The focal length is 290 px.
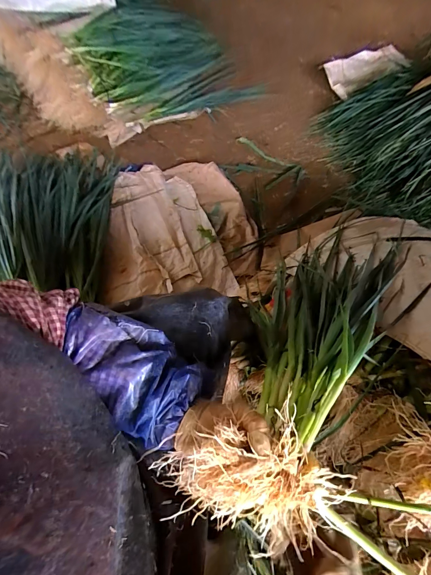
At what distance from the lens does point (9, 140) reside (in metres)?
1.170

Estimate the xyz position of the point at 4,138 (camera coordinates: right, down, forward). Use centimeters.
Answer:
(-75.5, -51.3, 117.2)

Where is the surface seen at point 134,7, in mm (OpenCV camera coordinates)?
(-340, -1170, 1460)

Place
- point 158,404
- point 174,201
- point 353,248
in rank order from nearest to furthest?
point 158,404
point 353,248
point 174,201

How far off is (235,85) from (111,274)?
102.6cm

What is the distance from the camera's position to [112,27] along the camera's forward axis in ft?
4.353

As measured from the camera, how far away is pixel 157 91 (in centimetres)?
131.7

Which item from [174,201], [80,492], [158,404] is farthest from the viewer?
[174,201]

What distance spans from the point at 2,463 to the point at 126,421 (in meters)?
0.154

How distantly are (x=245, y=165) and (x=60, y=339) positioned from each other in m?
1.048

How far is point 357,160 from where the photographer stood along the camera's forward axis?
119.3cm

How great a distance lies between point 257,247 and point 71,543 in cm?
88.1

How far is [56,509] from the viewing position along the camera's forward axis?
0.619 ft

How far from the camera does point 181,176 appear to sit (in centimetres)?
116.0

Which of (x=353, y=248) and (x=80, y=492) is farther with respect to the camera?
(x=353, y=248)

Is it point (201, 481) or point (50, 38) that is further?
point (50, 38)

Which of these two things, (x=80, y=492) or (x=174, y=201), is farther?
(x=174, y=201)

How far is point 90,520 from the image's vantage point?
0.202 m

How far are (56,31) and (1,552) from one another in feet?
5.600

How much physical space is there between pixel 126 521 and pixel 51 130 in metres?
1.401

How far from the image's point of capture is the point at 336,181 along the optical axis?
3.887 feet

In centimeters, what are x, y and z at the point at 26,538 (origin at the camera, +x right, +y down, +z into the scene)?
(-11.9, 15.8, 16.4)

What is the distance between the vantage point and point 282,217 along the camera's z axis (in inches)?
42.14
